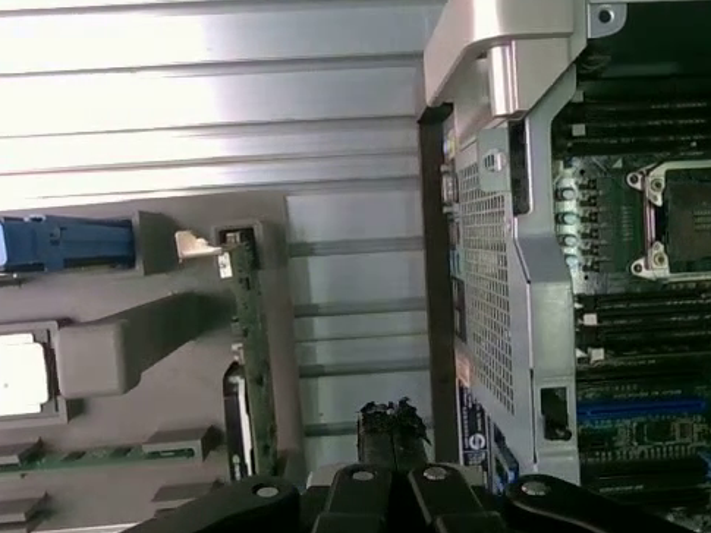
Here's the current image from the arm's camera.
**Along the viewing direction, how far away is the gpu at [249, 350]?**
303 millimeters

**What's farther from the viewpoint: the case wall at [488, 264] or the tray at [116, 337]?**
the case wall

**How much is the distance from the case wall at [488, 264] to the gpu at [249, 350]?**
130 millimeters

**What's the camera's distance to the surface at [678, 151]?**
354 millimeters

